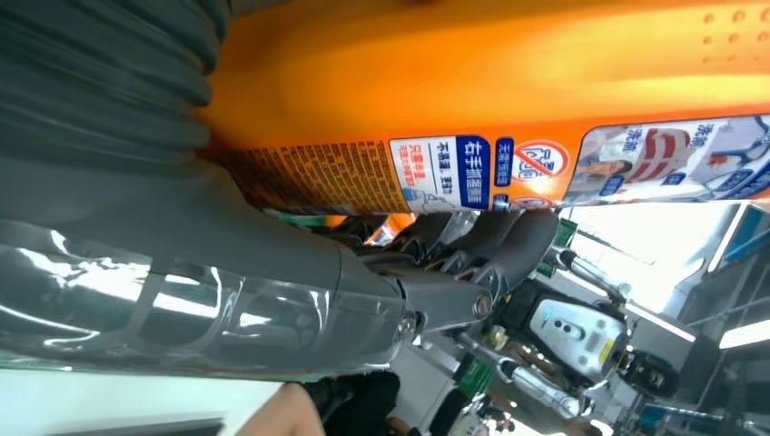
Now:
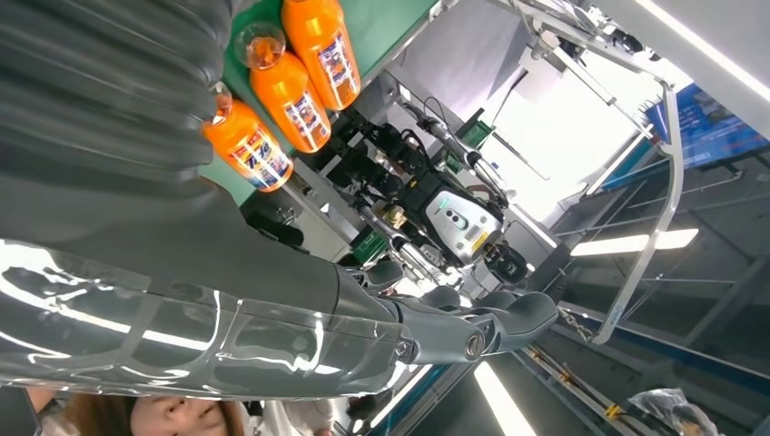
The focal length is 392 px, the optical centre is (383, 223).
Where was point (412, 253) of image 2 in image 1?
[528, 378]
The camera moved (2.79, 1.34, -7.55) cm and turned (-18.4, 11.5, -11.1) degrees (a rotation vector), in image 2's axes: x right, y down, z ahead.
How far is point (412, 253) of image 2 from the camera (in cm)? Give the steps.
Same point in image 1: (528, 378)
Lens distortion: small
With the camera's turn undone = (528, 378) rotated by (18.4, -11.5, 11.1) degrees = (419, 256)
Parallax in x = 419 - 412 = 7 px, too small to triangulate
Depth: about 187.9 cm
